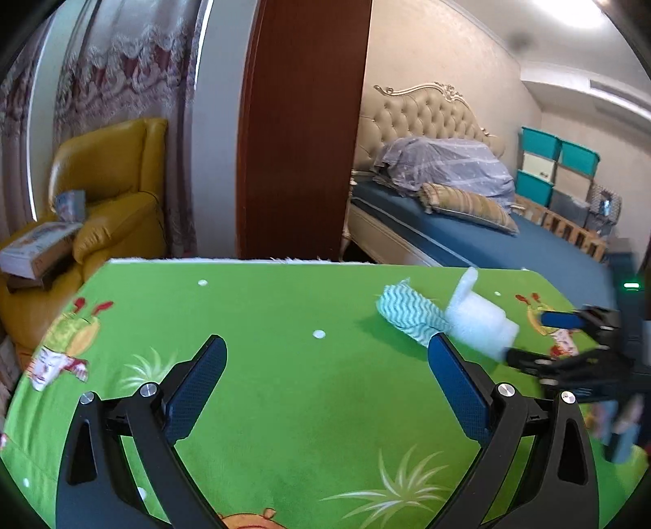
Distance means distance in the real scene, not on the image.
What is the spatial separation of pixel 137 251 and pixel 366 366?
3.201 feet

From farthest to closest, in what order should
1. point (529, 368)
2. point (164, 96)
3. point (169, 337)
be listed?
point (164, 96), point (169, 337), point (529, 368)

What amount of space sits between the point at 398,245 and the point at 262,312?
3.923ft

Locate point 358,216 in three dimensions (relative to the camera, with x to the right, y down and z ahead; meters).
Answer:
(0.202, -0.352, 1.654)

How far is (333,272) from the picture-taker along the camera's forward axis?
32.4cm

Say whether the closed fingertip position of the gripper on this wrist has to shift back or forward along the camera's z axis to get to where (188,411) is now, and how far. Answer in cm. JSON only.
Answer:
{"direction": "back", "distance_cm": 6.3}

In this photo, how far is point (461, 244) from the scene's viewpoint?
96.0 cm

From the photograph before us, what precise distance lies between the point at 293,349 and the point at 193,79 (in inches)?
58.65

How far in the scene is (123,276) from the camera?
0.255 meters

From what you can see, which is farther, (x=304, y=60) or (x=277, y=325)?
(x=304, y=60)

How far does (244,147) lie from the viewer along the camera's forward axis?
45.3 cm

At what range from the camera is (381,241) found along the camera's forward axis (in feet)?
4.818

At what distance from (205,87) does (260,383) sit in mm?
1306

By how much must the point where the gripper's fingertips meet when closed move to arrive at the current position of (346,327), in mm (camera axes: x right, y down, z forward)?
(17, 21, 105)

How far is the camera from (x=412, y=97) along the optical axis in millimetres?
1575

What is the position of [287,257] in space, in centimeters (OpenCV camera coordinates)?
(-10.0, -2.8, 61.4)

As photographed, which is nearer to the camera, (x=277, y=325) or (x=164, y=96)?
(x=277, y=325)

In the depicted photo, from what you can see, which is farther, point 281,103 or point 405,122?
point 405,122

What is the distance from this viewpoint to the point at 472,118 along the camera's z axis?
184.2cm

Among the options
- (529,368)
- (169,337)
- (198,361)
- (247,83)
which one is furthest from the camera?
(247,83)

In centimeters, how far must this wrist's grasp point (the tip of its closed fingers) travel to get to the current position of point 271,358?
8.7

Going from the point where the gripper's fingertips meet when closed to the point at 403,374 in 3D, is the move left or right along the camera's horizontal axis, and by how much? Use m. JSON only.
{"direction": "right", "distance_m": 0.062}

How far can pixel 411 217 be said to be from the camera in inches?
48.55

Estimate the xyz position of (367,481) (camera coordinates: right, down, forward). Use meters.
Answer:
(0.024, 0.129, 0.111)

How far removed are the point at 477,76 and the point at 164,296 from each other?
311.8cm

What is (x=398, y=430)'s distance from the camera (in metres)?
0.144

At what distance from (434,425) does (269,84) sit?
1.915ft
